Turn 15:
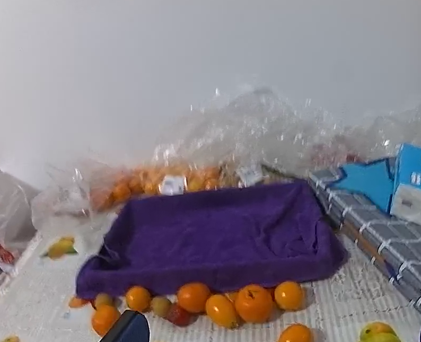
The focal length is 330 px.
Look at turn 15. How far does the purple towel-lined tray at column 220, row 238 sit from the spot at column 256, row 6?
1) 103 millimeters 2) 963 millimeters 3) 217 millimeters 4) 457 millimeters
4) 457 millimeters
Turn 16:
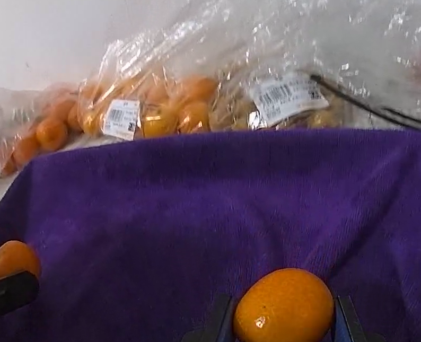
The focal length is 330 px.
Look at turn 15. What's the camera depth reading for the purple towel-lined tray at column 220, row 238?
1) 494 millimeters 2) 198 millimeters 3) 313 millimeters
1) 494 millimeters
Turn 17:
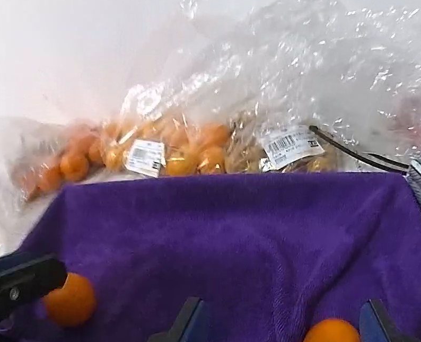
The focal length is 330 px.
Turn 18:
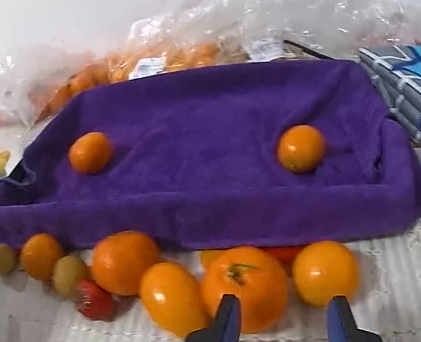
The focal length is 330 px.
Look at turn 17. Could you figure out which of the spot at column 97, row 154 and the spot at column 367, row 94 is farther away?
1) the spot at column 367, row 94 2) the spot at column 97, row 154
2) the spot at column 97, row 154
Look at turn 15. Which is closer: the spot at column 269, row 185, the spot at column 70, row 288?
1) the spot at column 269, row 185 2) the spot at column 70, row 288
2) the spot at column 70, row 288
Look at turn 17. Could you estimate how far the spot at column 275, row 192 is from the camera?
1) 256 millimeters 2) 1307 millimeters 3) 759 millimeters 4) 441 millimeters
1) 256 millimeters
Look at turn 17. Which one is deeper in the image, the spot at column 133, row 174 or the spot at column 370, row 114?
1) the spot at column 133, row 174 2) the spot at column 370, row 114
1) the spot at column 133, row 174
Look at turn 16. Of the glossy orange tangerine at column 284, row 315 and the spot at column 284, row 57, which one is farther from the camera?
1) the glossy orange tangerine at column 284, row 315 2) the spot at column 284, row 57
2) the spot at column 284, row 57
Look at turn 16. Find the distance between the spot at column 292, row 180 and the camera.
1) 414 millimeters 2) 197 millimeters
2) 197 millimeters
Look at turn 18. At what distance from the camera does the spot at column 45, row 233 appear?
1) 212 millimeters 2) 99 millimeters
1) 212 millimeters
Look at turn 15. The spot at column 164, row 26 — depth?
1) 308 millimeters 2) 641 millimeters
2) 641 millimeters
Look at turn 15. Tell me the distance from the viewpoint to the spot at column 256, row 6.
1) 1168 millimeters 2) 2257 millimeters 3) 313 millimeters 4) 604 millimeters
4) 604 millimeters
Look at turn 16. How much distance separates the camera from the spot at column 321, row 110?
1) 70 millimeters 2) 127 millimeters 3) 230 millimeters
3) 230 millimeters
